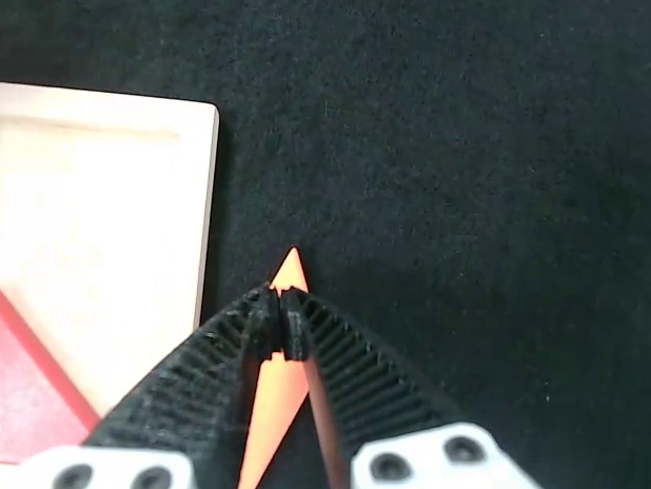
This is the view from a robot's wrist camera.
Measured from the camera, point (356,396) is 0.091 meters away.
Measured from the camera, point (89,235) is 0.148 meters away.
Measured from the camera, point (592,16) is 0.170 meters away.
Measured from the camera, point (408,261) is 0.156 meters away.
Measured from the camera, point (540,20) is 0.169 meters away.
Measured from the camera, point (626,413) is 0.156 meters away.
